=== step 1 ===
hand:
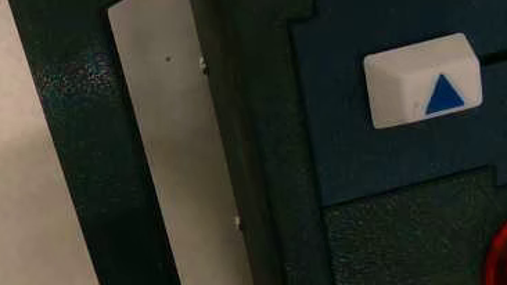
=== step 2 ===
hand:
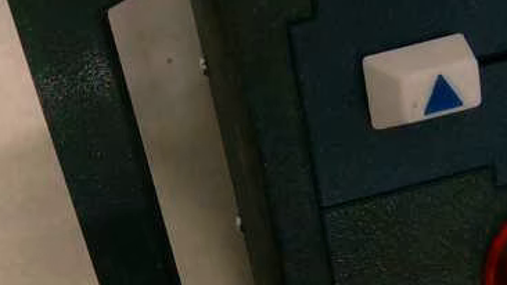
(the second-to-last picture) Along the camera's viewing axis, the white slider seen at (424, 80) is 106 millimeters out.
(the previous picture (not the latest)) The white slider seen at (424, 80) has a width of 14 millimeters.
